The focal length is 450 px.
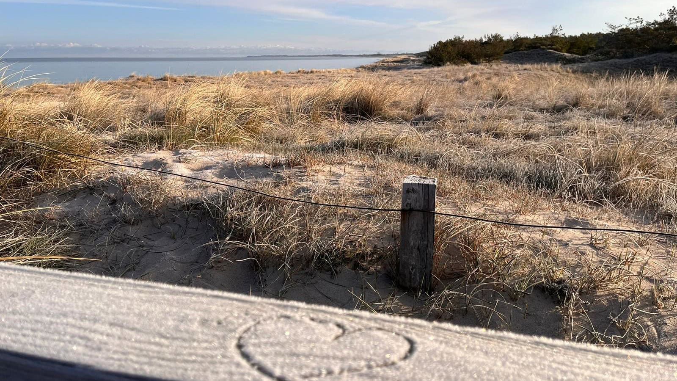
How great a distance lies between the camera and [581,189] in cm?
369

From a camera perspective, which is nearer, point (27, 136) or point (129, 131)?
point (27, 136)

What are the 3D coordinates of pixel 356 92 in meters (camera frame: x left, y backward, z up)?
(-0.29, -7.57, 1.64)

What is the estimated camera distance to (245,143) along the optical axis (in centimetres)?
504

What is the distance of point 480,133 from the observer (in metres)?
5.95

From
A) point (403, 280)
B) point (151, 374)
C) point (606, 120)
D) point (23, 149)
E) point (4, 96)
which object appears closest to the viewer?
point (151, 374)

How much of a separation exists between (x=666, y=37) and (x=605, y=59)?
2.41m

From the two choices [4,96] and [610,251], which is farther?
[4,96]

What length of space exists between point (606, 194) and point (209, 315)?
400 cm

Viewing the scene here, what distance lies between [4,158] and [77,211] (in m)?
0.85

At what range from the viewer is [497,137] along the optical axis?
5.87 m

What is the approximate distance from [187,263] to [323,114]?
4.57m

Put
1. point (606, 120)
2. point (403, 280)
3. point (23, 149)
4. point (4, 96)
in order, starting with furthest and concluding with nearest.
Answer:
point (606, 120)
point (4, 96)
point (23, 149)
point (403, 280)

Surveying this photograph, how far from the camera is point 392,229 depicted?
286cm

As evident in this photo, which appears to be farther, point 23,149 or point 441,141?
point 441,141

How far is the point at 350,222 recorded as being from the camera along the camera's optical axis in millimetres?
2945

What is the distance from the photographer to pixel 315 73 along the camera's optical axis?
2203cm

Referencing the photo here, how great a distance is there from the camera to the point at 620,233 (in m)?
2.96

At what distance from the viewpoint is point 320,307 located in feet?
1.75

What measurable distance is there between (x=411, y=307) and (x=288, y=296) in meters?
0.68

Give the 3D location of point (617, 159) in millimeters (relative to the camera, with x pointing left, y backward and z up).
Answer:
(-2551, -4156, 285)

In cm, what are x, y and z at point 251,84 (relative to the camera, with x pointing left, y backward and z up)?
(235, -1220, 284)

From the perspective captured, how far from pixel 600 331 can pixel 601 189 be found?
1.84 metres
